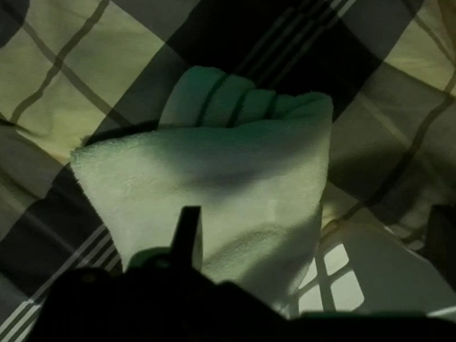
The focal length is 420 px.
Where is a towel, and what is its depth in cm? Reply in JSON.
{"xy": [232, 156], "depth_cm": 32.2}
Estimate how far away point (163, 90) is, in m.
0.367
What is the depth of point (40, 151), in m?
0.389
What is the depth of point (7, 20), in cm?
43.0
